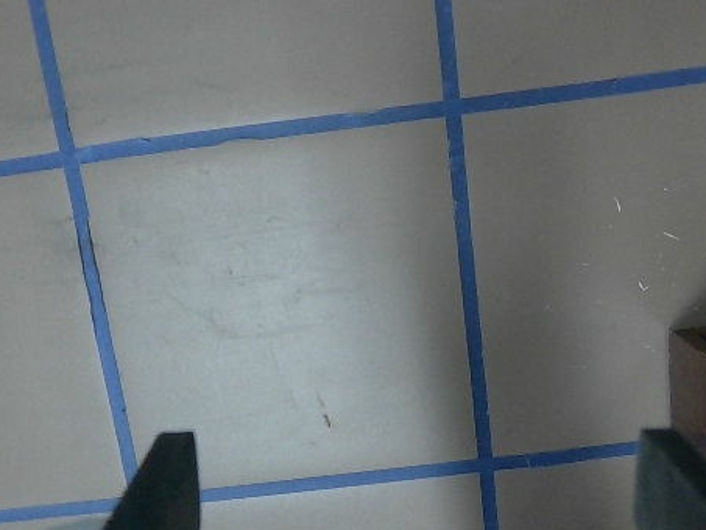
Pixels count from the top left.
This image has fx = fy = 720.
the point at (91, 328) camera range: 46.4 centimetres
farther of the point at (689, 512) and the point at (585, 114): the point at (585, 114)
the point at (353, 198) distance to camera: 44.9 centimetres
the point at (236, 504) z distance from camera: 47.9 centimetres
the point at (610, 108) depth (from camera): 43.8 centimetres
